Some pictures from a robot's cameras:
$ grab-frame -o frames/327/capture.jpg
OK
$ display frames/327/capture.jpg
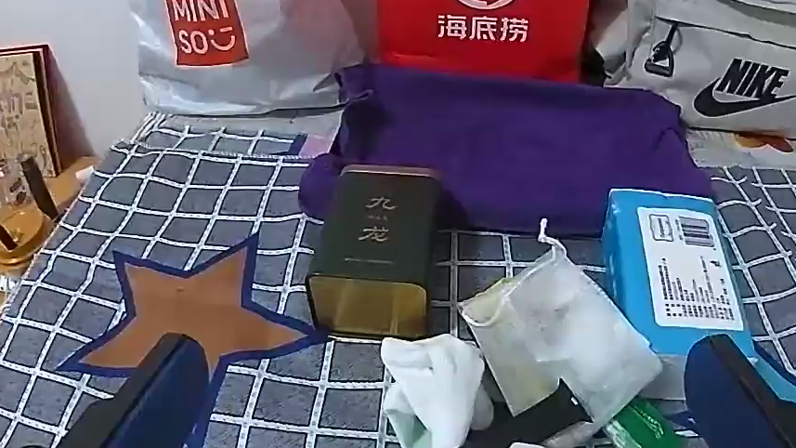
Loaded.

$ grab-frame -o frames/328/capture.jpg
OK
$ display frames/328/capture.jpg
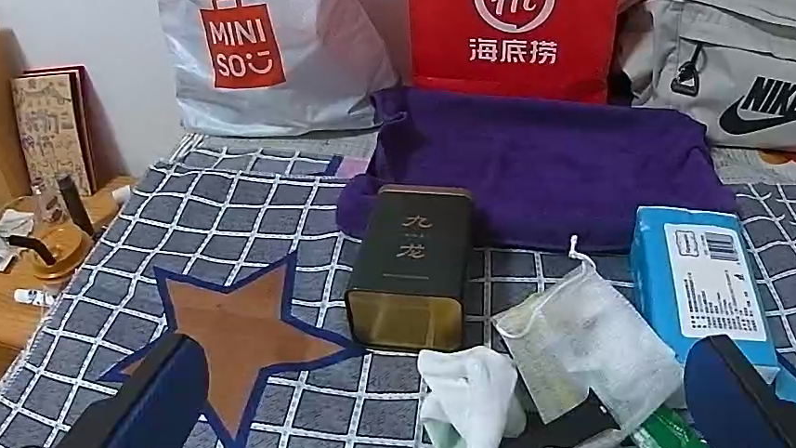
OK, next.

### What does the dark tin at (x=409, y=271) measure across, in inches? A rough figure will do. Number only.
3

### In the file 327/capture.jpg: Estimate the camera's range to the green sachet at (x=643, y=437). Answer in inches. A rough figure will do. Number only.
12

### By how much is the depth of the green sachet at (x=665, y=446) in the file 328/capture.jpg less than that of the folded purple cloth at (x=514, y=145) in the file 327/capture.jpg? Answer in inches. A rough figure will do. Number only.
11

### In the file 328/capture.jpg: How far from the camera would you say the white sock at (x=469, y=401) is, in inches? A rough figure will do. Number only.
12

